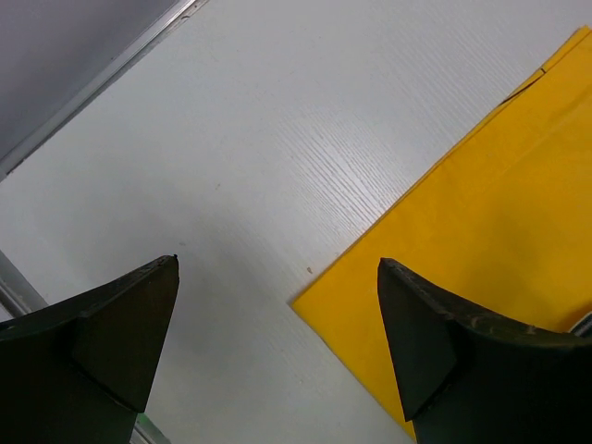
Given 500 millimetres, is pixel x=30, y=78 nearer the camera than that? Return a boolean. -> True
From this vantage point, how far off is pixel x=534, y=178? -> 335 millimetres
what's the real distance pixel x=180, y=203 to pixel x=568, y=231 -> 364 millimetres
